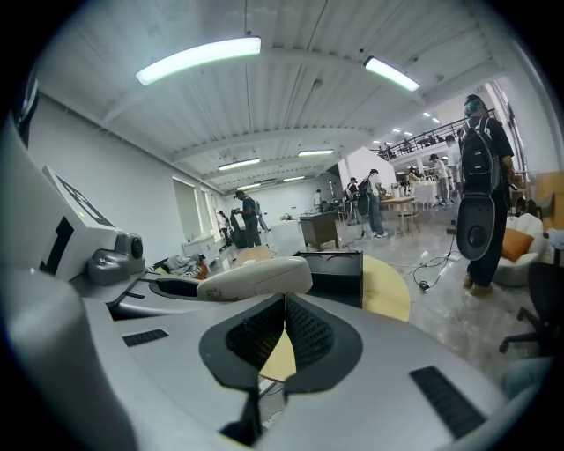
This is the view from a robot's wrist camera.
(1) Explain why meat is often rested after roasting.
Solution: Resting lets the juices settle back through the meat, so less runs out when it is cut.
(2) Give the range difference of pixel [299, 167] relative to pixel [164, 262]. Answer in cm. Format: JSON
Solution: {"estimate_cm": 297.8}
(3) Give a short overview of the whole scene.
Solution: A wide, fisheye view shows a large indoor room with white walls and a pale ceiling. Several people are standing around the room among tables and chairs. Grey and black gripper parts fill the foreground.
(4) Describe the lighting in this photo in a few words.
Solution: Bright, cool overhead lighting.
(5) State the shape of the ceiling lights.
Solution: The ceiling lights are long, narrow rectangles.
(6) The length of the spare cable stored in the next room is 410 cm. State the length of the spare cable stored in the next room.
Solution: 410 cm
